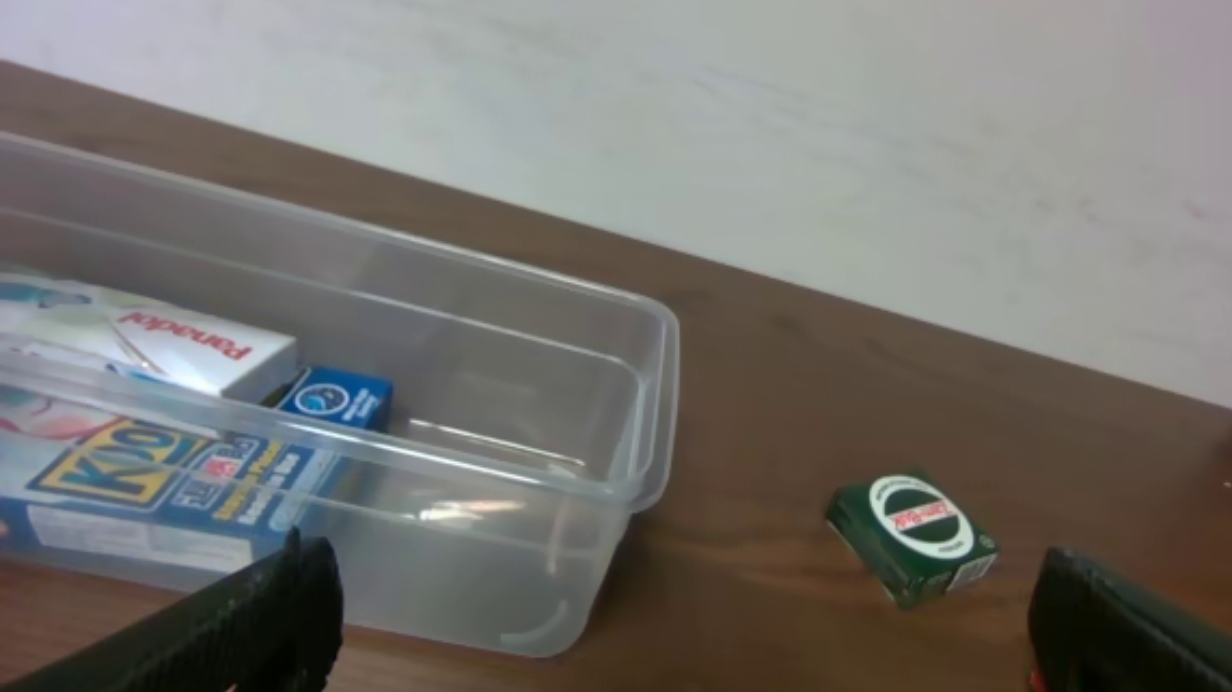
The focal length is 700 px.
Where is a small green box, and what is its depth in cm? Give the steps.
Pixel: (918, 542)
Endpoints: (869, 483), (957, 586)
Span in the image = sqrt((957 - 869)^2 + (586 - 483)^2) = 135 px
True span: about 6.4 cm
Depth = focal length * true span / span in the image = 700 * 6.4 / 135 = 33.2 cm
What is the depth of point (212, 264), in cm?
31.0
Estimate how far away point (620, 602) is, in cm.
29.4
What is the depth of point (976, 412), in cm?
51.7
